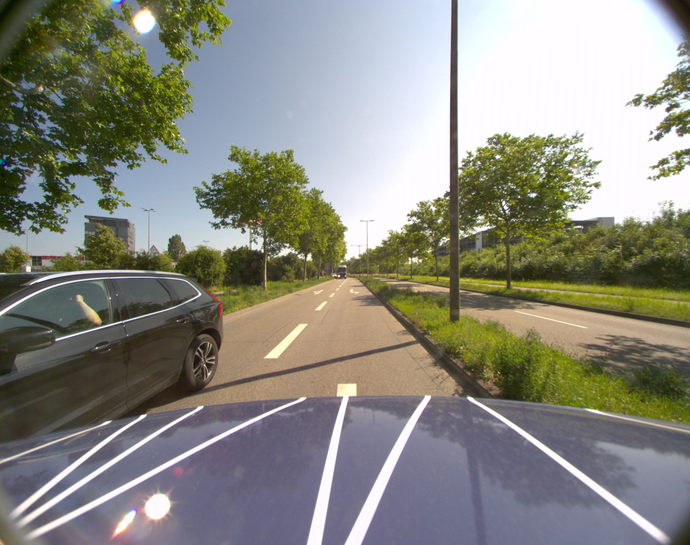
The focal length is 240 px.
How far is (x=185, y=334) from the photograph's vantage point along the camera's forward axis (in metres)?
3.06

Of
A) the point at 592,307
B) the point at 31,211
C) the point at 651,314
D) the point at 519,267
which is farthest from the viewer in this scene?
the point at 519,267

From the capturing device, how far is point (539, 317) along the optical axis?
29.7 feet

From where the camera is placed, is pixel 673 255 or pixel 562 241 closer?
pixel 673 255

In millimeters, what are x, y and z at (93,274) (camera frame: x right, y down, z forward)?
(-13087, -33, 12543)

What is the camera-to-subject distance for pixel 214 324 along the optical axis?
3.86 metres

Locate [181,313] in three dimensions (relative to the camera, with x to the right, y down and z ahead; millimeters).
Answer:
(-2217, 512, 3266)

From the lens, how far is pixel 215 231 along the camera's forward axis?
54.0ft

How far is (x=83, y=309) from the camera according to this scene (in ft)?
6.90

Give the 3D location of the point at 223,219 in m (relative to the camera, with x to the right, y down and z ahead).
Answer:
(-7.32, -3.31, 14.43)

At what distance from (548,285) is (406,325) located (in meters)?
24.0

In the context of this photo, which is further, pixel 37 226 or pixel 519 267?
pixel 519 267

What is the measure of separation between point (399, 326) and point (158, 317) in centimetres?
604

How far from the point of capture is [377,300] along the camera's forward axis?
1446 centimetres

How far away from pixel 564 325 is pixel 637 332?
5.07 ft

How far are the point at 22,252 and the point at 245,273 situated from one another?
29947 mm

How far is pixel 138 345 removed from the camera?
7.88 ft

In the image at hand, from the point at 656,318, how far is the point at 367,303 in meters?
10.3

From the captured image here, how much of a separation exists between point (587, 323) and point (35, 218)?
1588cm

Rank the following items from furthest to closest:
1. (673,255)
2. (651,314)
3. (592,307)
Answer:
(673,255)
(592,307)
(651,314)

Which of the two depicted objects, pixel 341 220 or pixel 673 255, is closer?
pixel 673 255

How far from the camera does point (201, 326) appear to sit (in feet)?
11.6

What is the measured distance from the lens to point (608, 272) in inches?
827
